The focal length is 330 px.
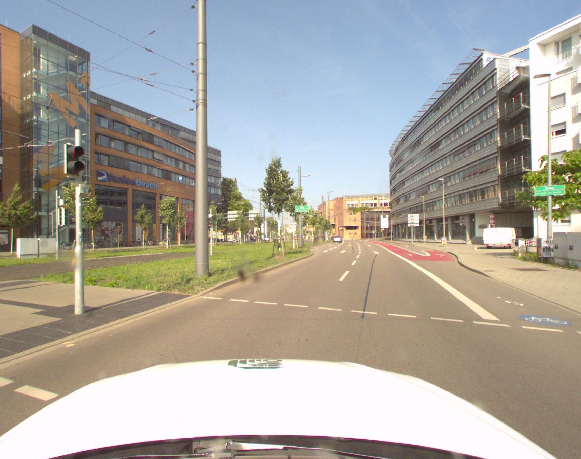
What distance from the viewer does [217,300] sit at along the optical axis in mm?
7583

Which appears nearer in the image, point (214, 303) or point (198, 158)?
point (214, 303)

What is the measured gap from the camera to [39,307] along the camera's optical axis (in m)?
6.07

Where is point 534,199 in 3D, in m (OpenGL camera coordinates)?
(13.24, 1.59, -20.17)

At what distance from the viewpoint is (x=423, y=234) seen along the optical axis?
71.6 m

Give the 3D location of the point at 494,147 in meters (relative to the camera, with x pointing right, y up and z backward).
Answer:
(23.75, 9.53, -42.84)

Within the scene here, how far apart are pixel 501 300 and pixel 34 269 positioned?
17.7 metres

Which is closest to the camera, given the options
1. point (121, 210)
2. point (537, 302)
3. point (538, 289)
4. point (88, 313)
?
point (88, 313)

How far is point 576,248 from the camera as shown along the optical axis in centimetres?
1407

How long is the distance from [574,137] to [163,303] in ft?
137

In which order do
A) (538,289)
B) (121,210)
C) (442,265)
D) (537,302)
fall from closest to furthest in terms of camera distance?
(537,302), (538,289), (442,265), (121,210)

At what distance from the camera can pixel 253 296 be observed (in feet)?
26.4

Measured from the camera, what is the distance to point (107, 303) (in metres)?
6.59

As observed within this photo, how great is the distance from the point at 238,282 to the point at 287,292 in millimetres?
2228

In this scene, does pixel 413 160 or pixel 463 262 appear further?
pixel 413 160

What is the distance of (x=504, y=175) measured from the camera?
42.0 meters

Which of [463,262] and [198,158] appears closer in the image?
[198,158]

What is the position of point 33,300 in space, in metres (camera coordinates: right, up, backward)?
(-5.81, -1.58, -6.78)

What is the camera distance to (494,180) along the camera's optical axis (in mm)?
43207

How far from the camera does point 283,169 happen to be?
66.8 ft

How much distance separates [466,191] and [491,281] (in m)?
42.8

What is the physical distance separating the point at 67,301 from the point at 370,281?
28.6 feet

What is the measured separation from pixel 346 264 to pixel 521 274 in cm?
668
